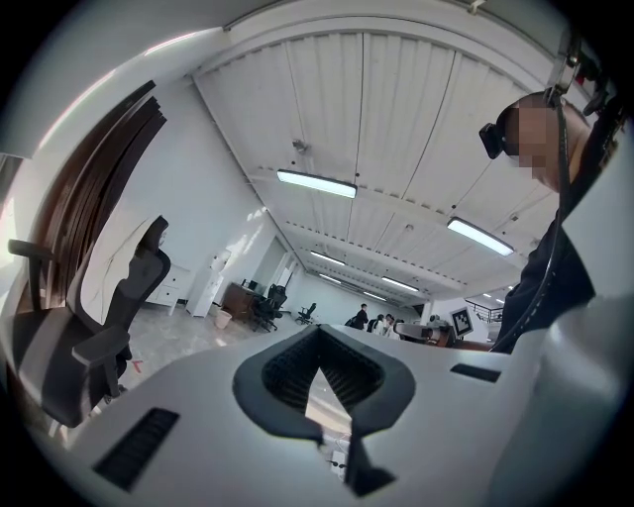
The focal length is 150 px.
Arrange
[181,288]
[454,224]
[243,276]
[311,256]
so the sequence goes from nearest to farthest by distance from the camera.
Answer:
[454,224], [181,288], [243,276], [311,256]

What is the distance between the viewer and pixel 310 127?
5.120ft

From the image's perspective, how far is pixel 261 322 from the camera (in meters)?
3.587

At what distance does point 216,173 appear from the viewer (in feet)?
7.002

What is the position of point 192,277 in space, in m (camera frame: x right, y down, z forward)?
(-2.316, 0.488, 2.313)

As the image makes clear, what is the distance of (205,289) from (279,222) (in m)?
2.733

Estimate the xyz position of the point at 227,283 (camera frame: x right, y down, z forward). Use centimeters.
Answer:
(-215.0, 77.2, 325.9)

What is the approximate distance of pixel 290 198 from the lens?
3201mm

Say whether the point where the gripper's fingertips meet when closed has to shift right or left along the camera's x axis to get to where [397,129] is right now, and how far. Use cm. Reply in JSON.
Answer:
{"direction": "right", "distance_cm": 83.5}

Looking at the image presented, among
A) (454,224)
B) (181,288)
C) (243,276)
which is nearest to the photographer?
(454,224)

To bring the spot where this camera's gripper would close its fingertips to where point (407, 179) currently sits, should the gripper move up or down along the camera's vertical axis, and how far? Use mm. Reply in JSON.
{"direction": "up", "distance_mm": 998}

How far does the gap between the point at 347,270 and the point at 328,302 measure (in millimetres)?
1293

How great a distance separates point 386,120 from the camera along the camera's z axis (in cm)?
115.4

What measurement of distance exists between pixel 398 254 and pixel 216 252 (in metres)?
4.124

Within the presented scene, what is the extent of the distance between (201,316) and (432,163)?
4162 millimetres

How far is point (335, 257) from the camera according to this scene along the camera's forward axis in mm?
4965

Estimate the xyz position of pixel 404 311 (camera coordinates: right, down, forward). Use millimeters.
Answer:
(3255, 2215, 4865)

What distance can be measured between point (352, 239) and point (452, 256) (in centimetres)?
233.2

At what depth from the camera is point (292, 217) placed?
3992mm

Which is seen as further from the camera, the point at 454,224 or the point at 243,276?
the point at 243,276

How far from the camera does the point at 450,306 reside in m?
3.721

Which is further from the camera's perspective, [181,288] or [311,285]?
[311,285]

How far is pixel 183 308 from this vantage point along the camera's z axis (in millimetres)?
2085

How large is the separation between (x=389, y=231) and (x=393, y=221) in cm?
33.2

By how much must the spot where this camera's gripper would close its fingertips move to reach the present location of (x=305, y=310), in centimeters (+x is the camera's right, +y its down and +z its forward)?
(-40.2, 204.5, 501.2)

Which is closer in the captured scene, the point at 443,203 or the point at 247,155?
the point at 443,203

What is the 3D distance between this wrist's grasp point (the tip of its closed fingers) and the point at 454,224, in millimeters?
2239
